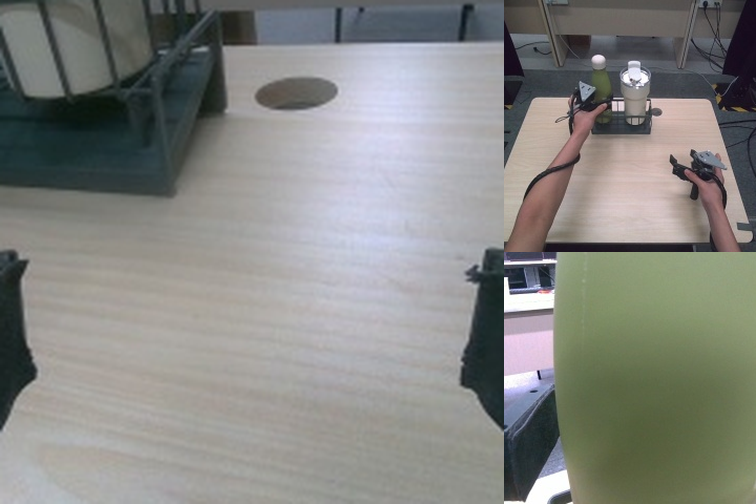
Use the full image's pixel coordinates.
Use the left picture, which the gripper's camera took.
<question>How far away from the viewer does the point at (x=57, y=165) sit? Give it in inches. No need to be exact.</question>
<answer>11</answer>
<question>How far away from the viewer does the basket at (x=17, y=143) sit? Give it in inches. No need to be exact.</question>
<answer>12</answer>
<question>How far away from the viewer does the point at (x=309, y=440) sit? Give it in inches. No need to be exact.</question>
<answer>7</answer>
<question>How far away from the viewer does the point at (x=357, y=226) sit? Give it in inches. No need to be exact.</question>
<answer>10</answer>
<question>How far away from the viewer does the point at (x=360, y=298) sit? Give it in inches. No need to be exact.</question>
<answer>9</answer>
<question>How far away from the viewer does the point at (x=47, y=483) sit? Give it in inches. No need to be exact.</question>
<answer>7</answer>
